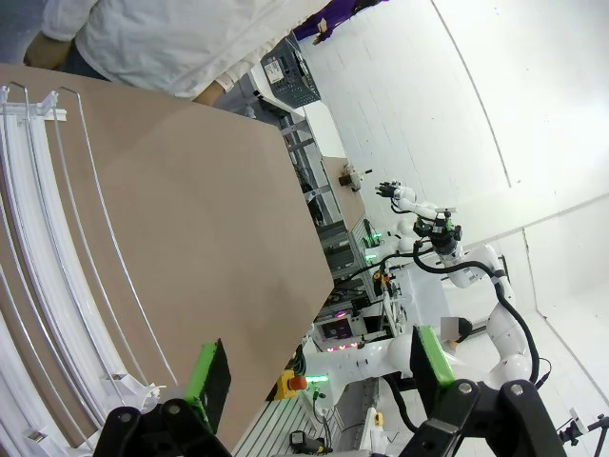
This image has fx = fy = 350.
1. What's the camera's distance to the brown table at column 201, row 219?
It's 58.5 centimeters away.
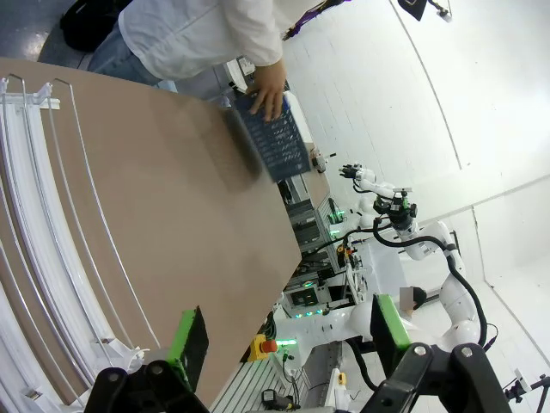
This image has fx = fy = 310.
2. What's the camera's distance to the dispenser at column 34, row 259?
It's 26.4 centimeters away.
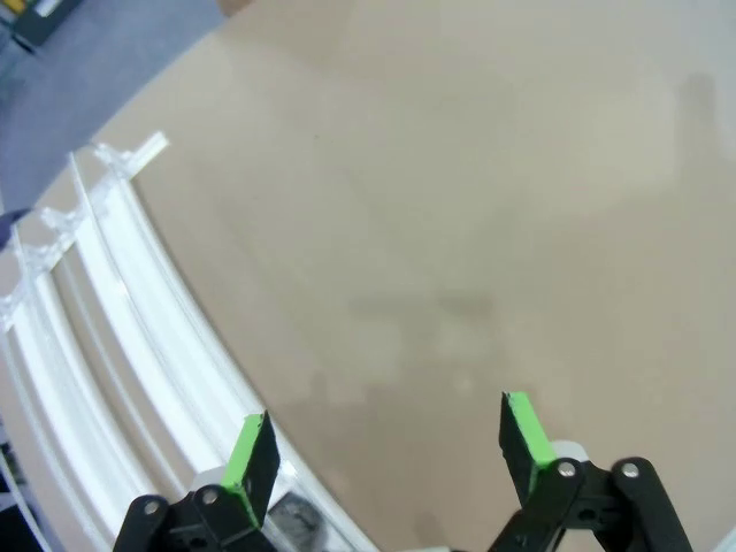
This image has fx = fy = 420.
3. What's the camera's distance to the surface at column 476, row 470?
It's 22.6 centimeters away.
